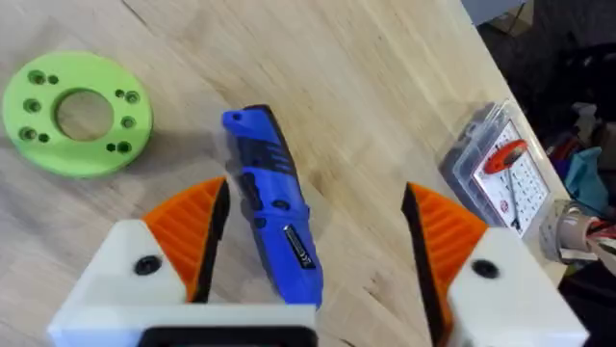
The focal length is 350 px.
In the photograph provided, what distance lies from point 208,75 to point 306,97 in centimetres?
9.9

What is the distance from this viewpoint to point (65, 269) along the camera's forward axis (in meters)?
0.268

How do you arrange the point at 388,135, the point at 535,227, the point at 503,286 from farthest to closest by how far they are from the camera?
the point at 535,227
the point at 388,135
the point at 503,286

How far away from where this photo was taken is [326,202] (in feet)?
1.242

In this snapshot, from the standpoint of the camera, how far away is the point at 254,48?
12.91 inches

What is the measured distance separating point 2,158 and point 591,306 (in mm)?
1508

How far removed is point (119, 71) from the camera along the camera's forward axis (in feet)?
0.851

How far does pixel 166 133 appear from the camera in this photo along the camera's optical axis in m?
0.296

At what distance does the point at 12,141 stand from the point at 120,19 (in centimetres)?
11.7

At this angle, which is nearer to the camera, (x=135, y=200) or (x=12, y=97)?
(x=12, y=97)

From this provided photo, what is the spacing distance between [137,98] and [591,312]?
1449 millimetres

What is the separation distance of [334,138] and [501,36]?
6.393 feet

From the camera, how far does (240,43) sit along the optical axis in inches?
12.63

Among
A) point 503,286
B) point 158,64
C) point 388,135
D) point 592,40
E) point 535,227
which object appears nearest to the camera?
point 503,286

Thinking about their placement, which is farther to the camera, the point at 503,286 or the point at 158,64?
the point at 158,64

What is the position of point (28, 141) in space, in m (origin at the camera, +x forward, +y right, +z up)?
(0.237, -0.191, 0.019)

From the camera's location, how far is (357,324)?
1.346 feet

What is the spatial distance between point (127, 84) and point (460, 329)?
265 mm

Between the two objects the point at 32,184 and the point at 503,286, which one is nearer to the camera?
the point at 503,286

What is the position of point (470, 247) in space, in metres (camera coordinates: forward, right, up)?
(0.135, 0.061, -0.030)

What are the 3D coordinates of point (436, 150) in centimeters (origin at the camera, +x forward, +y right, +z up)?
(45.5, 16.1, 2.3)

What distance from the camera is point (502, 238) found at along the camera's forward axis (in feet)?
0.447

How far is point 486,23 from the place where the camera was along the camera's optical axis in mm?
1831
